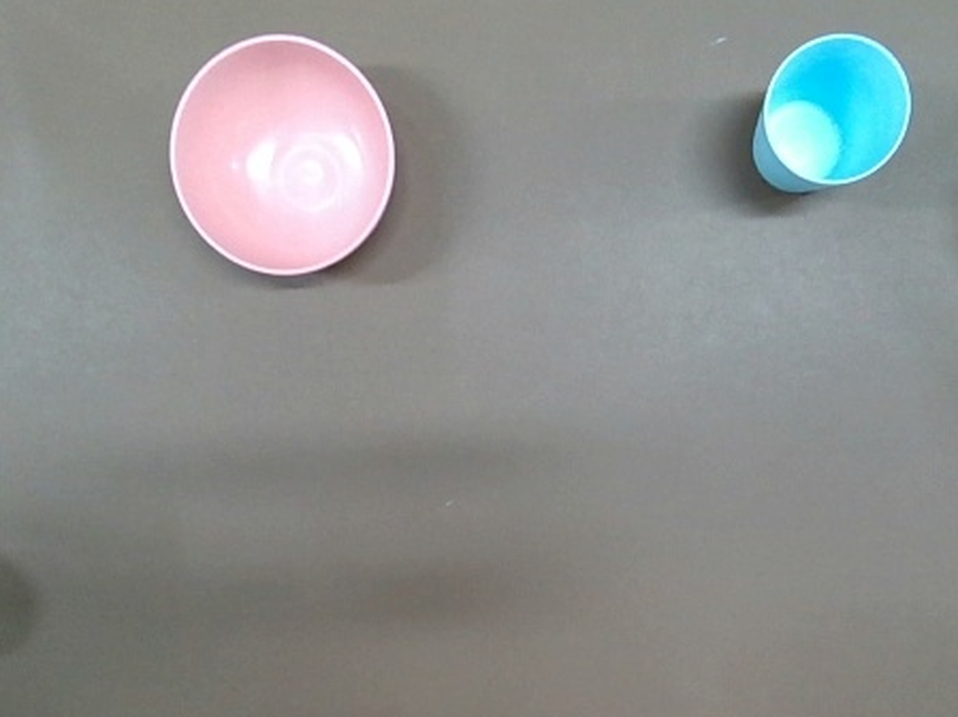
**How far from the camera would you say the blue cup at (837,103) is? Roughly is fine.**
487 millimetres.

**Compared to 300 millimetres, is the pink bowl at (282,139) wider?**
No.

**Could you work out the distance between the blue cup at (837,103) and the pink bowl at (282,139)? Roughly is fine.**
Straight line: 339 millimetres.

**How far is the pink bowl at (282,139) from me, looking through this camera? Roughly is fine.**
Approximately 515 millimetres.

